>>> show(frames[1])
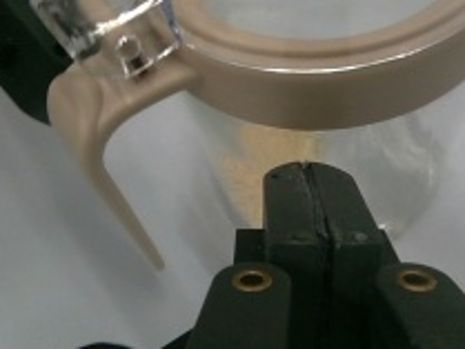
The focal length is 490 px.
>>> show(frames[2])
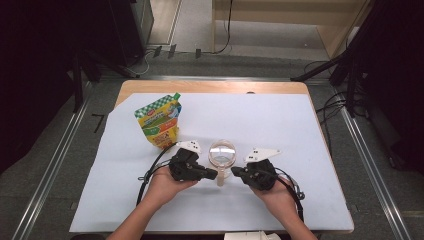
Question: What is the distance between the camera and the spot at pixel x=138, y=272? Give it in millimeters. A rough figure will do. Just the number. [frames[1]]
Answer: 170

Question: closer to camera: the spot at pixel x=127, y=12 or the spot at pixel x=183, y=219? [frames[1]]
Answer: spot at pixel x=127, y=12

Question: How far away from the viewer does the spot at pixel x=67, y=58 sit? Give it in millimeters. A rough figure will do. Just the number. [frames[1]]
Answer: 114

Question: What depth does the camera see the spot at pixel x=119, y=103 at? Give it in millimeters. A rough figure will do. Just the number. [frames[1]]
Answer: 112

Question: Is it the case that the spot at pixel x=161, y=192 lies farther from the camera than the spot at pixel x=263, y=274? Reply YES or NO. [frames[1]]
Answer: YES

